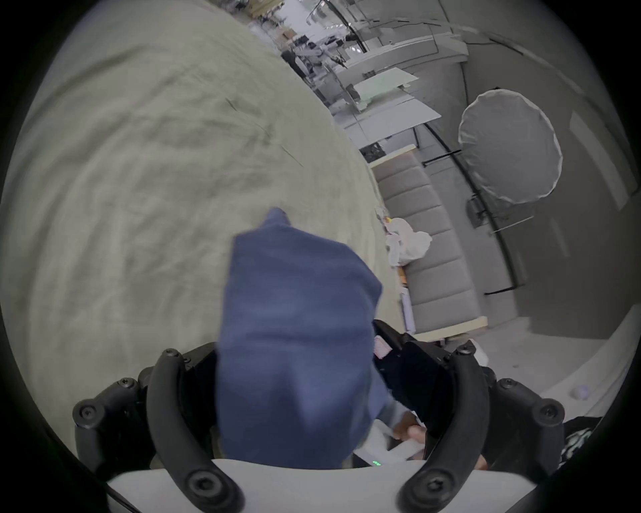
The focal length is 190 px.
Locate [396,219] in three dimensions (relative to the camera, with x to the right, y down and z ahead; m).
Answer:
(0.372, -0.187, 0.880)

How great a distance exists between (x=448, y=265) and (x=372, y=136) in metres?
2.550

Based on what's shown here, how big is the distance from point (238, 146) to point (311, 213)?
119mm

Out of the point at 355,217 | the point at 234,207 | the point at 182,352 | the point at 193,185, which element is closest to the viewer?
the point at 182,352

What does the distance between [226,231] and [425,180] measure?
1.187m

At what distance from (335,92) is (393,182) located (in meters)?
4.268

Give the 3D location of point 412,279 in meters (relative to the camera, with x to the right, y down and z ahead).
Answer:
(0.468, 0.117, 0.897)

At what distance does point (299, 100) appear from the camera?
39.2 centimetres

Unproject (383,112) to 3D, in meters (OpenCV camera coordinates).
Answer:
(1.108, -2.562, 2.588)

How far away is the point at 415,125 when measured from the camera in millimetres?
2059

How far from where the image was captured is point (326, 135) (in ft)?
1.580

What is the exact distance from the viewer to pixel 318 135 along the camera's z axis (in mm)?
405

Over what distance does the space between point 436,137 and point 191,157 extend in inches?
375.12

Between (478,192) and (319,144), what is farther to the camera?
(478,192)

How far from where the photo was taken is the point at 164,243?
0.073m

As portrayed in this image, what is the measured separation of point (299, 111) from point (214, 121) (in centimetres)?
31.8

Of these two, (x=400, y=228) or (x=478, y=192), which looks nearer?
(x=400, y=228)

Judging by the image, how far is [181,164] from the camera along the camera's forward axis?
9.0 cm

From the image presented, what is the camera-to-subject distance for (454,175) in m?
6.106

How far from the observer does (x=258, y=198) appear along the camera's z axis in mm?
150

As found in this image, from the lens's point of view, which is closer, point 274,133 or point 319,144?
point 274,133

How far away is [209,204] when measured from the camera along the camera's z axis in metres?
0.105

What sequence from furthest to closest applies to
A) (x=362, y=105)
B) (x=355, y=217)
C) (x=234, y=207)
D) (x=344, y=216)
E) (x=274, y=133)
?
1. (x=362, y=105)
2. (x=355, y=217)
3. (x=344, y=216)
4. (x=274, y=133)
5. (x=234, y=207)
